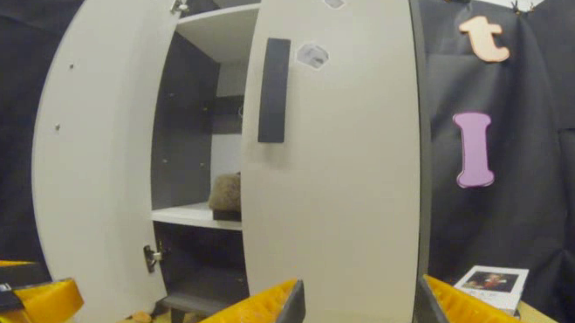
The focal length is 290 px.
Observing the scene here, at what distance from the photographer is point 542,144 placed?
707 mm

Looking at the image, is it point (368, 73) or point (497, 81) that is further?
point (497, 81)

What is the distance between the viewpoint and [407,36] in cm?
37.4

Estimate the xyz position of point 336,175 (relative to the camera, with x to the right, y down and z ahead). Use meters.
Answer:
(0.065, 0.020, 0.367)

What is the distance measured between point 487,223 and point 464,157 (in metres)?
0.287

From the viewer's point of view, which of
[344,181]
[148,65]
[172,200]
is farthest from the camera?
[172,200]

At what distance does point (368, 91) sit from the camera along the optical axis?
37.3 centimetres

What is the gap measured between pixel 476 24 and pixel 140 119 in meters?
1.238

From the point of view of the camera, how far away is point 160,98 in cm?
53.2

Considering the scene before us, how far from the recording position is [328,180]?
0.368 meters

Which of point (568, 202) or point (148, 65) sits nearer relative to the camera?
point (148, 65)

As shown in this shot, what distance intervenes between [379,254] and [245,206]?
0.660 feet

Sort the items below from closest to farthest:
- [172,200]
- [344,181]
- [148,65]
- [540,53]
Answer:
[344,181] < [148,65] < [172,200] < [540,53]

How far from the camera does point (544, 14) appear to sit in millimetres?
641

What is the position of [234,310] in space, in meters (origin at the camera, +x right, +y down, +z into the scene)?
(-0.030, 0.080, 0.116)

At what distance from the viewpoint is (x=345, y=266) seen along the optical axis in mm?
358

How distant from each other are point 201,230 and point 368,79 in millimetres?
563

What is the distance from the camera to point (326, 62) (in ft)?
1.244

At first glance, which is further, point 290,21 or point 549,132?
point 549,132

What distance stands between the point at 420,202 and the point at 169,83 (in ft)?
1.832

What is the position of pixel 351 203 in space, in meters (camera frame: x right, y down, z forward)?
(0.084, 0.065, 0.364)

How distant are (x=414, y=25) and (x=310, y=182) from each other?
33.4 cm

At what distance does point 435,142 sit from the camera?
2.714ft
